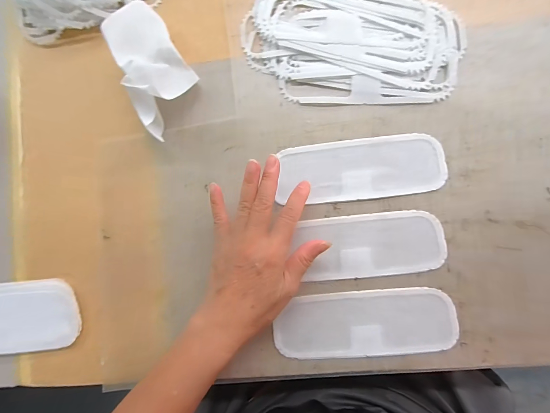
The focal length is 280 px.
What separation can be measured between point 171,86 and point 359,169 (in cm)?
22.8

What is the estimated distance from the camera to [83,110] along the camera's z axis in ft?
1.311

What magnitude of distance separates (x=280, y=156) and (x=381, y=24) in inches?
7.25

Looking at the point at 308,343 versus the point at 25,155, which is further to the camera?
the point at 25,155

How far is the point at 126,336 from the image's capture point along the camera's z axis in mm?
310

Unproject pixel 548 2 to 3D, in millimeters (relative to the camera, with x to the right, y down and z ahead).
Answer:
(298, -223, 312)

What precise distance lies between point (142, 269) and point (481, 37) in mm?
464

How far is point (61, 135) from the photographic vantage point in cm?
37.8

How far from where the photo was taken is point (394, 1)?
31.7cm

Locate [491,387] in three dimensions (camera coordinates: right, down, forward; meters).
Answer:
(0.294, 0.246, 0.374)

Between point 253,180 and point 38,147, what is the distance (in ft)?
0.985

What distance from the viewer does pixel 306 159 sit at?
317 millimetres

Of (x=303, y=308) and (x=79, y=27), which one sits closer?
(x=303, y=308)

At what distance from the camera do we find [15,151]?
336 millimetres

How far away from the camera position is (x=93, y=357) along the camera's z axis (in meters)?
0.310

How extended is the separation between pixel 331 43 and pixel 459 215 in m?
0.237

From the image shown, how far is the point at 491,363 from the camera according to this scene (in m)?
0.285

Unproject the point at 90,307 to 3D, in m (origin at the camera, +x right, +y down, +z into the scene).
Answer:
(-0.213, 0.117, 0.313)

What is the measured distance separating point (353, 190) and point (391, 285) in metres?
0.111

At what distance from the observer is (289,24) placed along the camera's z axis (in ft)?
1.048
